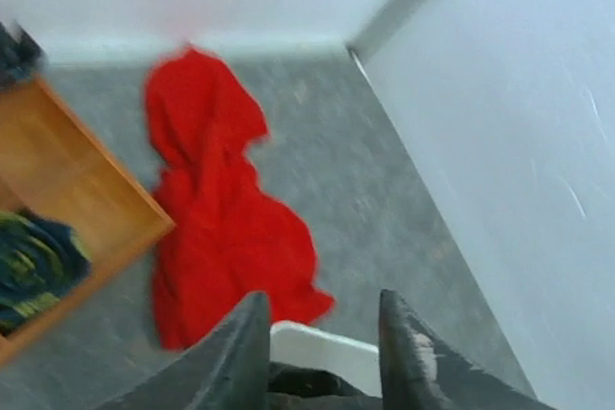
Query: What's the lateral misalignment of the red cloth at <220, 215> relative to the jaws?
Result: 0.102 meters to the left
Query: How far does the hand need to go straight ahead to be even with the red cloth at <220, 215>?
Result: 0.294 meters
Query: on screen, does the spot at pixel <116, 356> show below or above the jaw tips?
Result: below
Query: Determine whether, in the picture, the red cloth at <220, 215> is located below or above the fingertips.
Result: above
